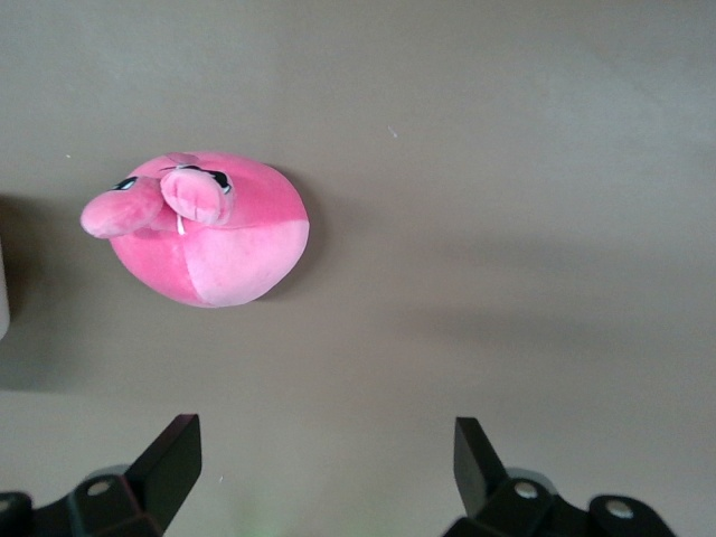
How far back is the point at 320,518 relative to the point at 403,245, as seen by the camera? Roughly is fine. Say it as you would aloud.
Four inches
The toy — depth? Roughly is fine. Say it as you would aloud.
Fourteen inches
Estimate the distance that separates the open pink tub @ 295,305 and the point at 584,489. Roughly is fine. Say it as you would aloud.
No open pink tub in view
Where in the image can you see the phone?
Not in this picture
